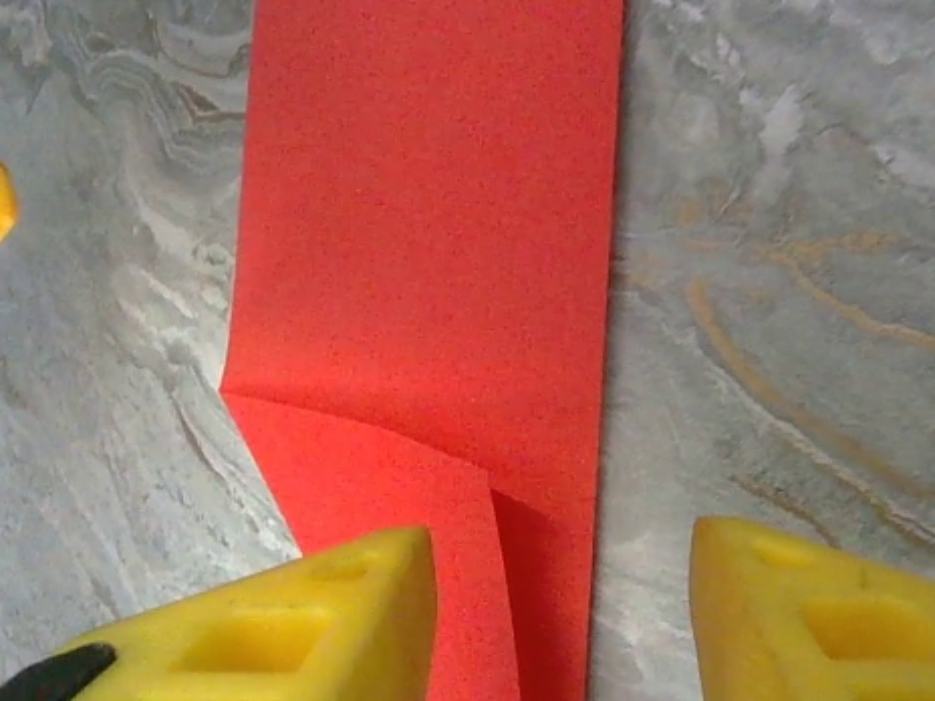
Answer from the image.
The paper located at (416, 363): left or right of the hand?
Left

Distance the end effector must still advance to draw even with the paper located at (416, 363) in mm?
57 mm

